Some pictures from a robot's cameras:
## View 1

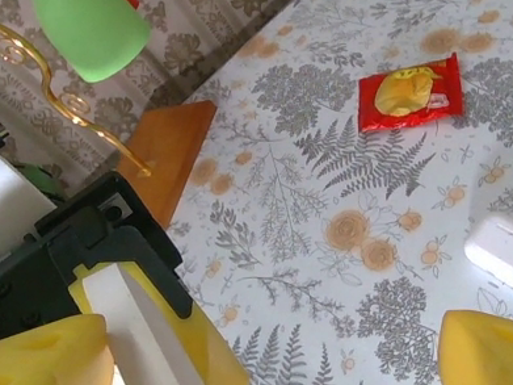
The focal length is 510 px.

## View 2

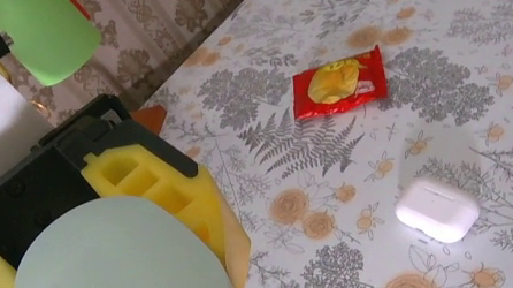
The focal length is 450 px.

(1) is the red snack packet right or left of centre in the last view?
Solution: right
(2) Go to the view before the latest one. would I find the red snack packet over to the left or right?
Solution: right
